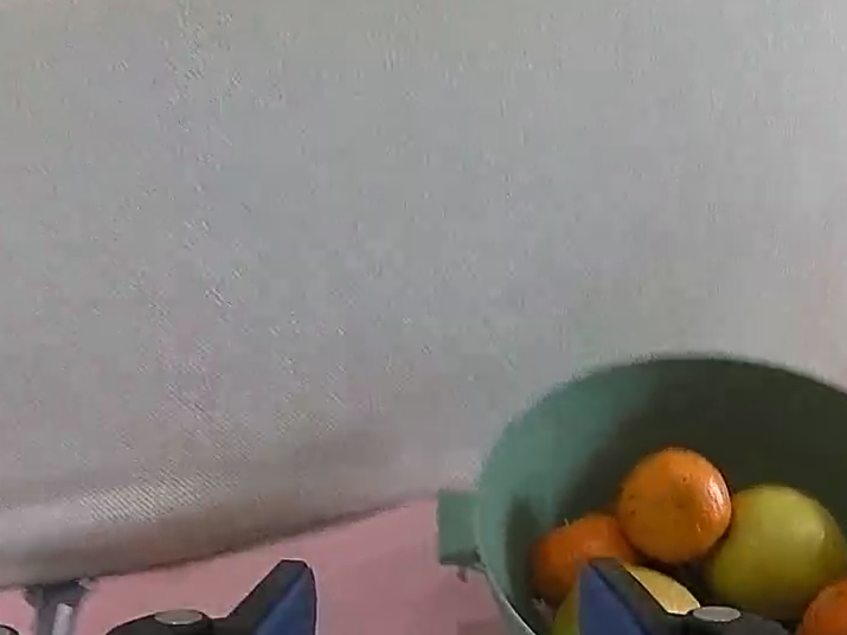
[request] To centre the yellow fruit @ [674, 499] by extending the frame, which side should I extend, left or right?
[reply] Right
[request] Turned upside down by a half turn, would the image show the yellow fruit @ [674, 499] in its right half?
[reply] No
